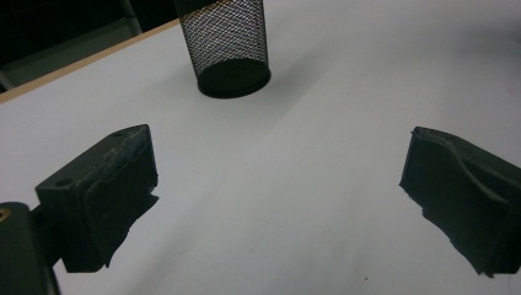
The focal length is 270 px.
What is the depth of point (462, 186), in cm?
6.6
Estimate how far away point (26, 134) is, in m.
0.268
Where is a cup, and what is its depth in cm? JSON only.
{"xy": [224, 47], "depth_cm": 24.9}
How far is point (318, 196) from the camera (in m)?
0.170
